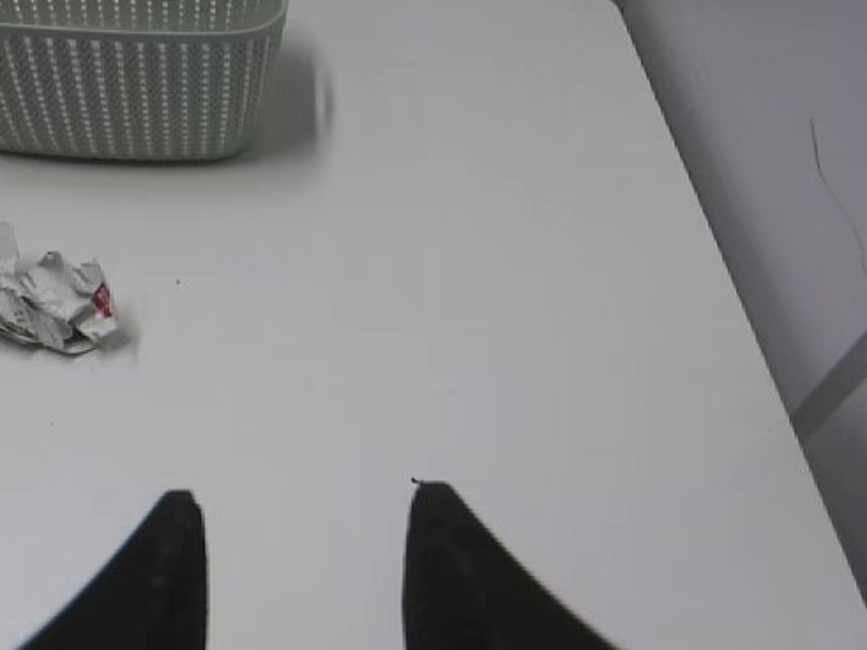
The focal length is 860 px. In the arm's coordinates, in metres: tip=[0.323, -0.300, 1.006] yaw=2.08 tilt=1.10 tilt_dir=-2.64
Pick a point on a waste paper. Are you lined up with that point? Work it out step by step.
Waste paper: pixel (36, 299)
Going straight down, the gripper lands: below the picture
Offset right in the picture: about -0.122 m
Offset up in the picture: about 0.232 m
Picture right, in the arm's axes = (cos(yaw), sin(yaw)) = (cos(2.08), sin(2.08)) = (-0.487, 0.873)
Picture up, in the arm's axes = (-sin(yaw), cos(yaw)) = (-0.873, -0.487)
Move = offset right * picture right + offset up * picture up = -0.122 * (-0.487, 0.873) + 0.232 * (-0.873, -0.487) = (-0.143, -0.219) m
New position = tip + move = (0.323, -0.300) + (-0.143, -0.219) = (0.180, -0.519) m
Length of the move = sqrt((-0.143)^2 + (-0.219)^2) = 0.262 m
Lined up (within 0.02 m)? 0.262 >= 0.02, so no
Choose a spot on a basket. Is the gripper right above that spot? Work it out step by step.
Basket: pixel (89, 89)
Going straight down, the gripper lands: below the picture
Offset right in the picture: about -0.108 m
Offset up in the picture: about 0.349 m
Picture right, in the arm's axes = (cos(yaw), sin(yaw)) = (cos(2.08), sin(2.08)) = (-0.487, 0.873)
Picture up, in the arm's axes = (-sin(yaw), cos(yaw)) = (-0.873, -0.487)
Move = offset right * picture right + offset up * picture up = -0.108 * (-0.487, 0.873) + 0.349 * (-0.873, -0.487) = (-0.252, -0.264) m
New position = tip + move = (0.323, -0.300) + (-0.252, -0.264) = (0.071, -0.564) m
Length of the move = sqrt((-0.252)^2 + (-0.264)^2) = 0.365 m
Lined up (within 0.02 m)? 0.365 >= 0.02, so no
